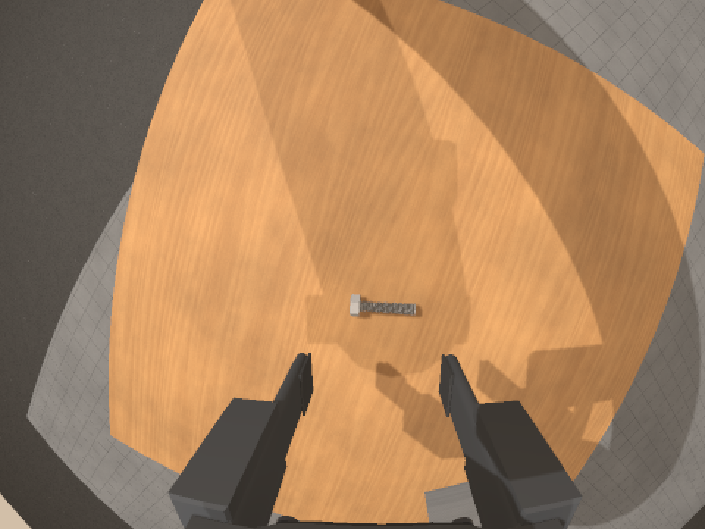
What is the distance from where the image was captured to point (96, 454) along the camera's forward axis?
27.7 cm

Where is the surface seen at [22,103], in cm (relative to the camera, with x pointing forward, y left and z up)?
(118.9, 179.8, 85.1)

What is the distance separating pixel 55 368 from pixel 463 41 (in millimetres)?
459

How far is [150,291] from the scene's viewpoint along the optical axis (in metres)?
0.239

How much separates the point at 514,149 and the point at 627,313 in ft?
0.515

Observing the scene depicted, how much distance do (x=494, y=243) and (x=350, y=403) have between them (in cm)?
14.8

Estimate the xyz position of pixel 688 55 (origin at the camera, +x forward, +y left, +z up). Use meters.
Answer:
(0.175, -0.298, 0.192)

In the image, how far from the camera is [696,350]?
0.214 meters

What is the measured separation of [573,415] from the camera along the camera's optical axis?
0.230m

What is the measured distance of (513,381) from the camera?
0.751 ft

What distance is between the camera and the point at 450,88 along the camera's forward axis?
203 millimetres

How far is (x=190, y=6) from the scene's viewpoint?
1078 millimetres

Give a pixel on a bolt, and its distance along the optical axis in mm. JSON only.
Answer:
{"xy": [379, 307], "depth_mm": 218}

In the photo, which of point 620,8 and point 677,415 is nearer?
point 620,8

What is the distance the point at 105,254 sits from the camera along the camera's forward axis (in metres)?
0.239

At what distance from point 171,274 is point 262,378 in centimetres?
10.0
